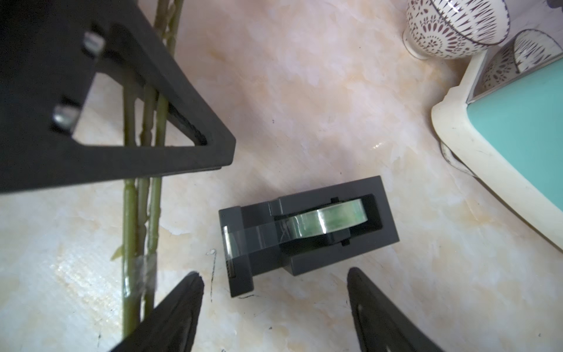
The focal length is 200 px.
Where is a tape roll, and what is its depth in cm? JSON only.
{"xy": [343, 215], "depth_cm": 11.4}
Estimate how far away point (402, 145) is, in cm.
22.4
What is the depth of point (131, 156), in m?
0.063
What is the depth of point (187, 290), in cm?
8.2
